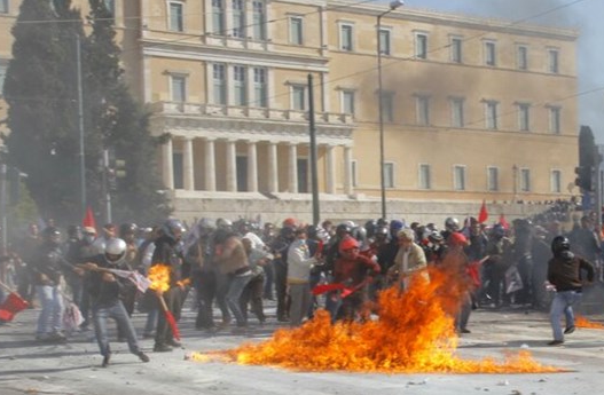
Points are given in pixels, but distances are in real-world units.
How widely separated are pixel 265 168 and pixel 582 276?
2208 inches

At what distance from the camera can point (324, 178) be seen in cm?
6198

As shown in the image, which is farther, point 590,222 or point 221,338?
point 590,222

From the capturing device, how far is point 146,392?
10881 millimetres

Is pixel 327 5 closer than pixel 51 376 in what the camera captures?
No

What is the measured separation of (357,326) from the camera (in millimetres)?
13204

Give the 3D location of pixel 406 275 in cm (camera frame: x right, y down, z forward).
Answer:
(144, 107, 1477)

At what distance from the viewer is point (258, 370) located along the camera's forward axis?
40.5 ft

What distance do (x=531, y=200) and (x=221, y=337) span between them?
1205 centimetres

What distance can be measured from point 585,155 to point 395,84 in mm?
5899

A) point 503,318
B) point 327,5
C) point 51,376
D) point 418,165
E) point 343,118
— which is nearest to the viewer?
point 51,376

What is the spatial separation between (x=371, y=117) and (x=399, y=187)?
224 cm

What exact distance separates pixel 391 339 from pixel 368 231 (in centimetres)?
780

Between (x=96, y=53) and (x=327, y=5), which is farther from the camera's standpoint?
(x=96, y=53)

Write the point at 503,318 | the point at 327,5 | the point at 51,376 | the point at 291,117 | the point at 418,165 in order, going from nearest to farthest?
the point at 51,376, the point at 503,318, the point at 418,165, the point at 327,5, the point at 291,117

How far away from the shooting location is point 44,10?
4488cm

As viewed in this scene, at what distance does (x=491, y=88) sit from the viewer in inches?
939

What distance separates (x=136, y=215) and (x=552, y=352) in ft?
113

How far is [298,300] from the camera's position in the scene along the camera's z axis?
16.2m

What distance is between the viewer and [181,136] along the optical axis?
2552 inches

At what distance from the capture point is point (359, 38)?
1160 inches

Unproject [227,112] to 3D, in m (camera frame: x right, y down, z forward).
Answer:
(-4.58, -5.24, 66.74)

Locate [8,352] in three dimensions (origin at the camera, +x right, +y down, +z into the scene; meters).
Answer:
(-3.89, 2.05, 14.56)
